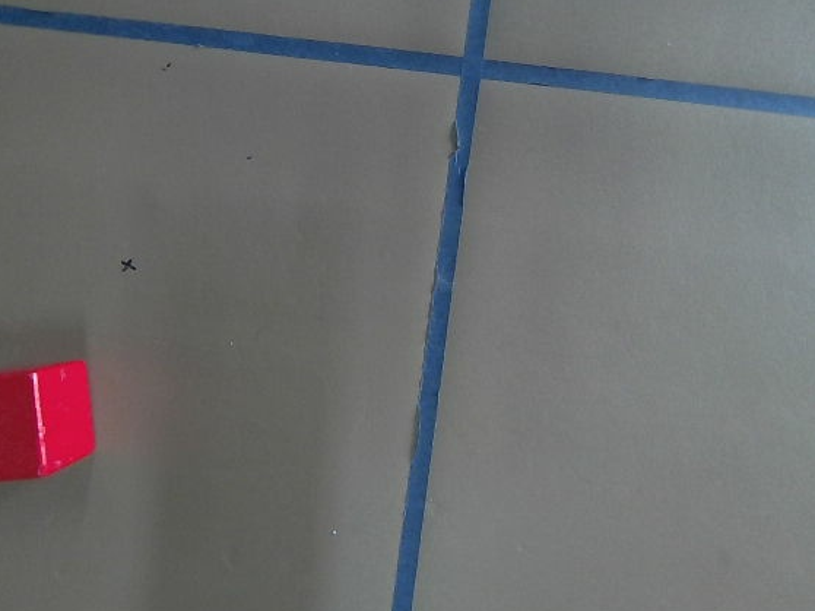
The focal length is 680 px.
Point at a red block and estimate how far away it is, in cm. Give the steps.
Pixel: (9, 426)
Edges: (9, 372), (22, 478)
Size in pixels = sqrt((22 - 9)**2 + (478 - 372)**2) = 107 px
Physical size ~ 4.9 cm
Distance from the camera = focal length * physical size / size in pixels = 680 * 4.9 / 107 = 31.1 cm
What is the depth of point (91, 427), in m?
0.35
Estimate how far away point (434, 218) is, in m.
0.35
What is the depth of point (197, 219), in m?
0.35
